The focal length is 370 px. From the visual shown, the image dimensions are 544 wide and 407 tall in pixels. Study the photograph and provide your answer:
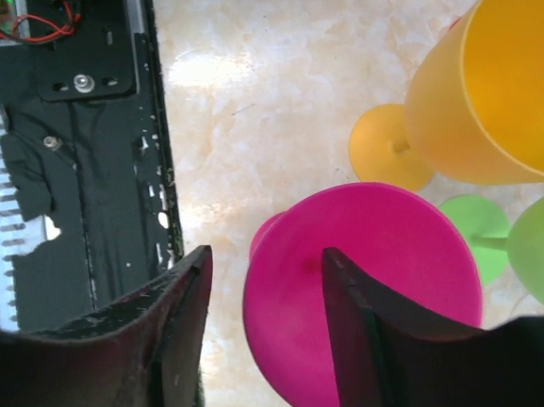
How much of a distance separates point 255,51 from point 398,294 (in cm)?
24.8

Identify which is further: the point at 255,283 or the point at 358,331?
the point at 255,283

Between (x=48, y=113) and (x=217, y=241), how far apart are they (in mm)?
157

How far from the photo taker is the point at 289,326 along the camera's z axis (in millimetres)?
138

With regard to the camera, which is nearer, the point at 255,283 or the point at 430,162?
the point at 255,283

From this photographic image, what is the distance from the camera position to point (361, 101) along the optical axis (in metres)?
0.29

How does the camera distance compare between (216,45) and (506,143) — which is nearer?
(506,143)

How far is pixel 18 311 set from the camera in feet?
0.87

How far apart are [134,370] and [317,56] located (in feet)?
0.92

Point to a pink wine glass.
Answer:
(395, 243)

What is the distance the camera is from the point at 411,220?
0.440 feet

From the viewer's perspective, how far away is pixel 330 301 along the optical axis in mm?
128

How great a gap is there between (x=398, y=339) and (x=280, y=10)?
11.54 inches

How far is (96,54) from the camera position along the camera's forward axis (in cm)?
27.6

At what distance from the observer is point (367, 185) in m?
0.13

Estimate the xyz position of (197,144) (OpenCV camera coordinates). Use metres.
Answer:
(-0.057, -0.045, 0.286)

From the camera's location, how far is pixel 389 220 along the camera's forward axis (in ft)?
0.45

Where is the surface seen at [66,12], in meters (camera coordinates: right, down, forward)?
(-0.151, -0.140, 0.271)
